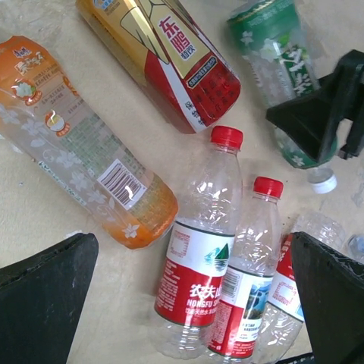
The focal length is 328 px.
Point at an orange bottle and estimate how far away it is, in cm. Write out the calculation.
Location: (64, 137)
Edges: (12, 143), (72, 83)
Apparent size = √((72 - 12)² + (143 - 83)²) = 85 px
Physical size ≈ 5.8 cm
Depth = focal length × physical size / apparent size = 328 × 5.8 / 85 = 22.4 cm
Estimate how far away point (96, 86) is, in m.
0.289
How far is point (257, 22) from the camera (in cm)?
28.6
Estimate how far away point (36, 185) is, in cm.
27.5
